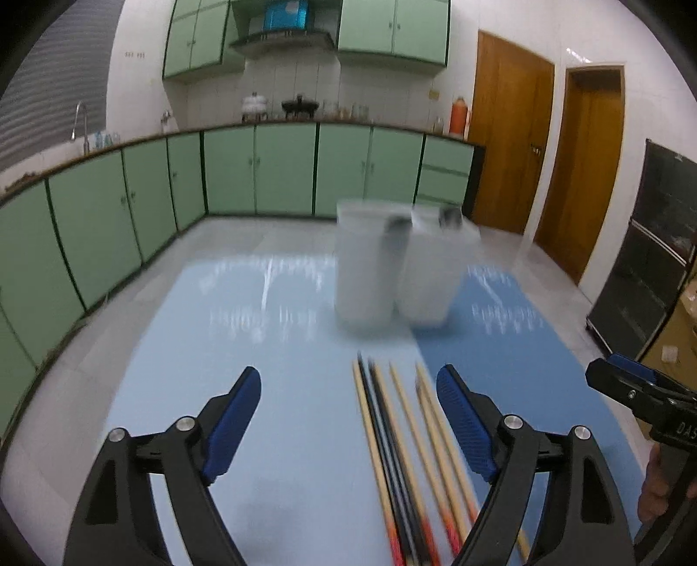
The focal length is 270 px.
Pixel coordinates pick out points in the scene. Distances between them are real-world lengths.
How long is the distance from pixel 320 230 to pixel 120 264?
1.34 meters

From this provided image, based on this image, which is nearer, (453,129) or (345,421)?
(345,421)

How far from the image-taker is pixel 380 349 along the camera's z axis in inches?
10.97

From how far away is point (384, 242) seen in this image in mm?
238

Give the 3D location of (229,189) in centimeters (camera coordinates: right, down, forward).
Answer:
(-94.5, -84.5, 185.2)

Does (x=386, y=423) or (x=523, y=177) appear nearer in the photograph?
(x=386, y=423)

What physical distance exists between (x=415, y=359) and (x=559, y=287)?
2.02 metres

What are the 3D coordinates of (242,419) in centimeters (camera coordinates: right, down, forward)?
(-3.9, 4.5, 8.5)

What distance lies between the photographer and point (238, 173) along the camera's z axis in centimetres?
177.6

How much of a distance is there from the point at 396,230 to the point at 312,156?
5.754 ft

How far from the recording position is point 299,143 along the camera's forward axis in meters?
1.64

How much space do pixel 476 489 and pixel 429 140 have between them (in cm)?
191.9

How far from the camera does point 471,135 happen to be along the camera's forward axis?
1.92 metres

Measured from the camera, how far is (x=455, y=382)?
3.72 inches

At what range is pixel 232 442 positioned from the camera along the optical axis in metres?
0.07

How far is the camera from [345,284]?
0.28 metres

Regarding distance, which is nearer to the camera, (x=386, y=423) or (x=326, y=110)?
(x=386, y=423)

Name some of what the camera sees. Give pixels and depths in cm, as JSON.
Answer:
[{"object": "light blue mat", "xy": [261, 340], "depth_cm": 27.4}, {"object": "white two-compartment utensil holder", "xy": [394, 265], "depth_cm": 26.1}]
